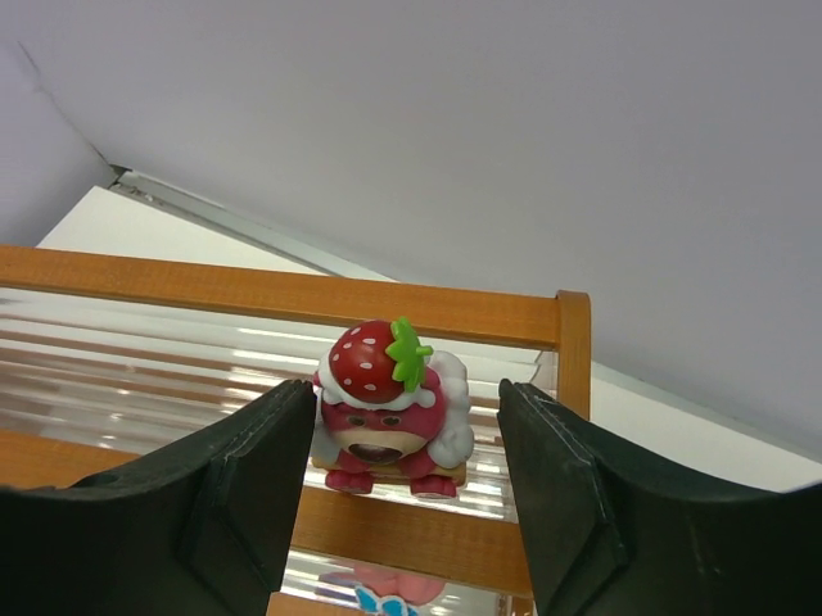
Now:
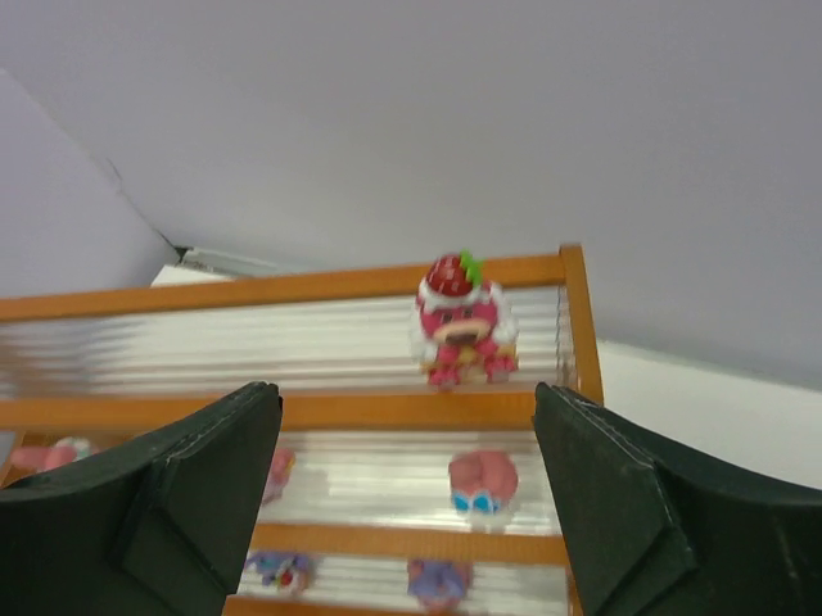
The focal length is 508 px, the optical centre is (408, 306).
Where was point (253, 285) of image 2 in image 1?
[121, 268]
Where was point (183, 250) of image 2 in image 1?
[120, 170]
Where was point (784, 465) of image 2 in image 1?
hidden
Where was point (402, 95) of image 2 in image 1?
[381, 24]
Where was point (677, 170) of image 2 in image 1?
[729, 192]
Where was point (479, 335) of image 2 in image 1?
[407, 451]
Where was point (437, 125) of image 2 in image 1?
[423, 73]
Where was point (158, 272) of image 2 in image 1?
[85, 193]
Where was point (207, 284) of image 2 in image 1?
[59, 254]
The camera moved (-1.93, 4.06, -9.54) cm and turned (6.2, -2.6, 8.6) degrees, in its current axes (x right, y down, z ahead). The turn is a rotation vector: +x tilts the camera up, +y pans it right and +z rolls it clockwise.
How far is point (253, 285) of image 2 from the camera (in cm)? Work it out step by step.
Match in image 1: (121, 268)
Lens distortion: small
Without the rotation = (121, 268) rotated by (-6.2, 2.6, -8.6) degrees = (152, 364)
Shift in x = 152 − 253 = -101 px
Pixels from centre = 152 − 408 = -256 px
Depth = (focal length × move right − pixels from centre × move ahead) ÷ shift = (508 × (-1.93) − (-256) × (-9.54)) ÷ (-101) = (-980.44 − 2442.24) ÷ (-101) = -3422.68 ÷ (-101) = 33.9 cm
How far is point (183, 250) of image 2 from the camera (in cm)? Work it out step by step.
Match in image 1: (120, 170)
Lens distortion: small
Without the rotation = (120, 170) rotated by (-6.2, 2.6, -8.6) degrees = (142, 270)
Shift in x = 142 − 183 = -41 px
Pixels from centre = 142 − 408 = -266 px
Depth = (focal length × move right − pixels from centre × move ahead) ÷ shift = (508 × (-1.93) − (-266) × (-9.54)) ÷ (-41) = (-980.44 − 2537.64) ÷ (-41) = -3518.08 ÷ (-41) = 85.8 cm
